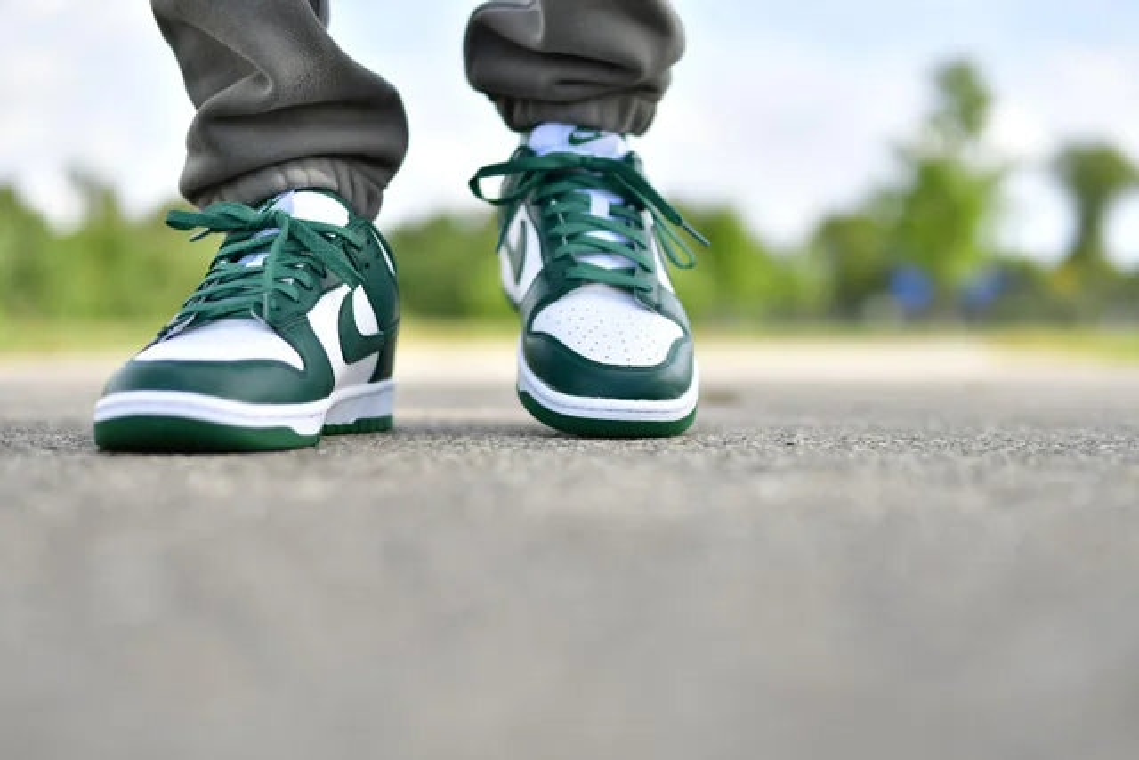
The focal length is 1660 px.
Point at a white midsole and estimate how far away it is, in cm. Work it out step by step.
Position in the image: (255, 413)
Edges: (95, 410), (394, 403)
Apparent size = sqrt((394 - 95)**2 + (410 - 403)**2) = 299 px
Real size ~ 17.0 cm
Distance from the camera = focal length * real size / apparent size = 1660 * 17.0 / 299 = 94.4 cm
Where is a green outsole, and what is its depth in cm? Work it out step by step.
Position in the image: (209, 435)
Edges: (95, 438), (390, 428)
Apparent size = sqrt((390 - 95)**2 + (438 - 428)**2) = 295 px
Real size ~ 16.3 cm
Distance from the camera = focal length * real size / apparent size = 1660 * 16.3 / 295 = 91.7 cm
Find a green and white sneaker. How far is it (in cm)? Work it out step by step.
Position in the image: (593, 287)
Edges: (554, 123), (632, 436)
Apparent size = sqrt((632 - 554)**2 + (436 - 123)**2) = 323 px
Real size ~ 21.2 cm
Distance from the camera = focal length * real size / apparent size = 1660 * 21.2 / 323 = 109.0 cm
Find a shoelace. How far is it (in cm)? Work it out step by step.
Position in the image: (582, 226)
Edges: (492, 164), (694, 264)
Apparent size = sqrt((694 - 492)**2 + (264 - 164)**2) = 225 px
Real size ~ 15.4 cm
Distance from the camera = focal length * real size / apparent size = 1660 * 15.4 / 225 = 113.6 cm
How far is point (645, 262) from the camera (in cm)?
109.9
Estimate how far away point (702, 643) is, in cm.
65.1
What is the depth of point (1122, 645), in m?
0.647
